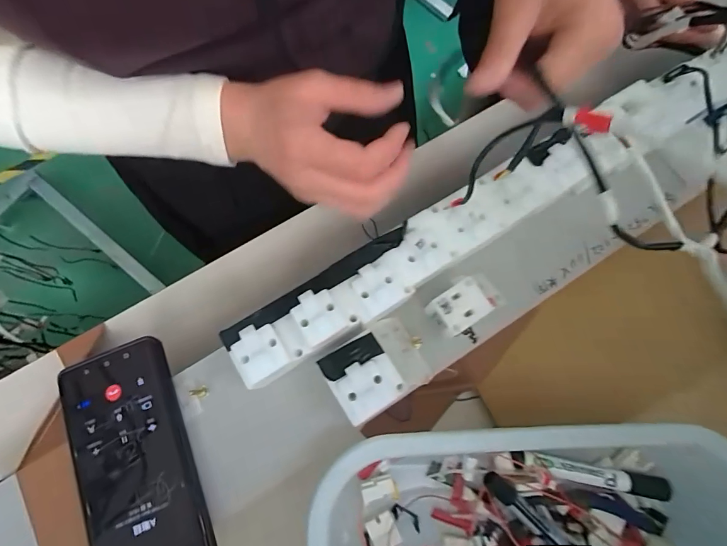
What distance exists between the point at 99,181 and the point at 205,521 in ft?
4.961

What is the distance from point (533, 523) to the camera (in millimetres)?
298

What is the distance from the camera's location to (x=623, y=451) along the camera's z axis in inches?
13.41

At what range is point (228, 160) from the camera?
11.54 inches

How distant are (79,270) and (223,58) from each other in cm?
129.4

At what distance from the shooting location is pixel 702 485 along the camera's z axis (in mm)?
295

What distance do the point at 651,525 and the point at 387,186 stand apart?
0.363 metres

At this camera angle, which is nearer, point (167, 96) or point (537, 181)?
point (167, 96)

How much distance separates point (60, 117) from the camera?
26.3 centimetres

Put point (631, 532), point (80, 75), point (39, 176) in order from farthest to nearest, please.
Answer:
point (39, 176) → point (631, 532) → point (80, 75)

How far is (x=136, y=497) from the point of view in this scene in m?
0.261

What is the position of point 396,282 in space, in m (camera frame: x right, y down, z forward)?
(0.024, 0.007, 0.275)

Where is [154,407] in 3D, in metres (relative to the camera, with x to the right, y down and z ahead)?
(-0.153, 0.098, 0.277)

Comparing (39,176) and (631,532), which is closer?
(631,532)

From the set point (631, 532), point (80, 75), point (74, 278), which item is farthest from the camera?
point (74, 278)

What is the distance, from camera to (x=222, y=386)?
0.985 ft

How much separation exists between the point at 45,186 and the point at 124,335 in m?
1.332

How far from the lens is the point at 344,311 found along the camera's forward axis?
27.0 centimetres

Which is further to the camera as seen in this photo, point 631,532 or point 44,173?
point 44,173

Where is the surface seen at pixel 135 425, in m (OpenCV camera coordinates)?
(-0.165, 0.110, 0.273)

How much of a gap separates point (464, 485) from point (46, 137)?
422 millimetres

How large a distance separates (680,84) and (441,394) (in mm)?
351

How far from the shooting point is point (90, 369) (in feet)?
0.932
